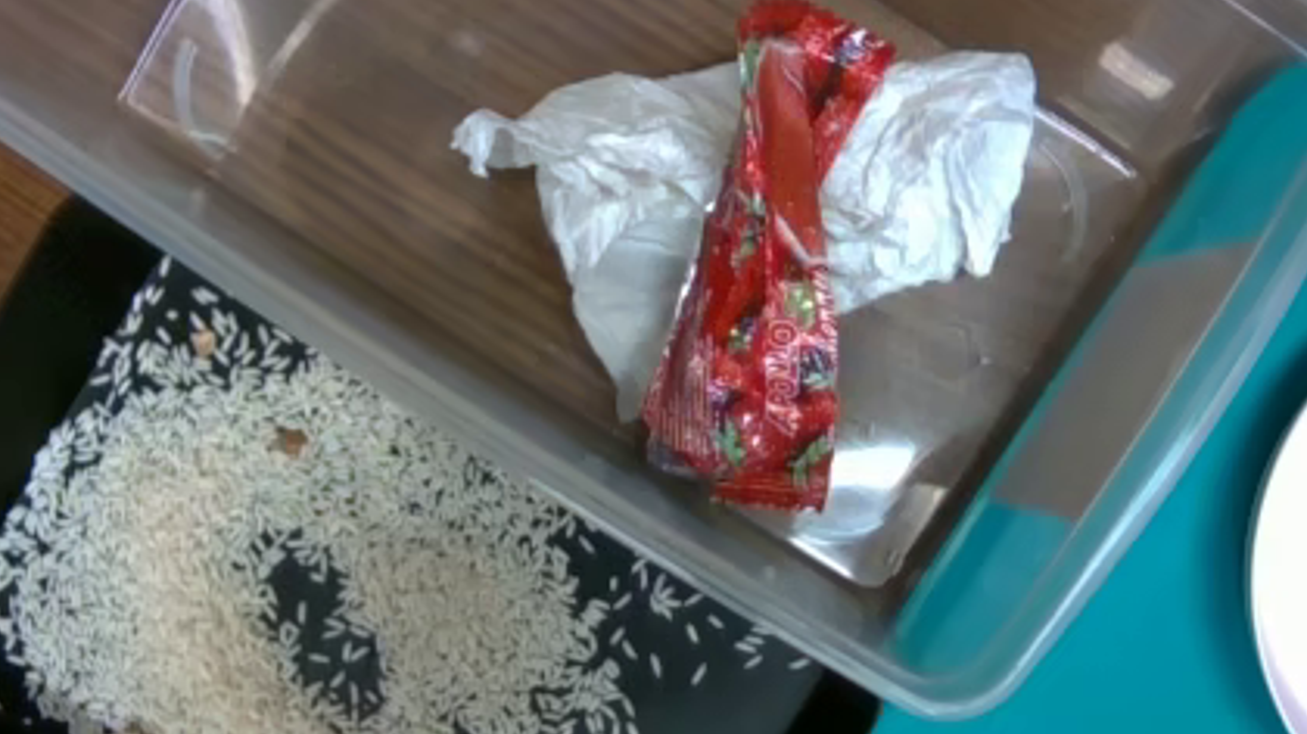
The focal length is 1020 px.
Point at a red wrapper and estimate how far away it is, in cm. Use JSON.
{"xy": [742, 387], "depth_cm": 26.8}
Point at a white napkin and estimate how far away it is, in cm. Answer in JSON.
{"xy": [627, 138], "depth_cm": 26.0}
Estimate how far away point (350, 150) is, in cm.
31.5
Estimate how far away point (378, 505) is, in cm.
31.8
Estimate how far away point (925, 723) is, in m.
0.322
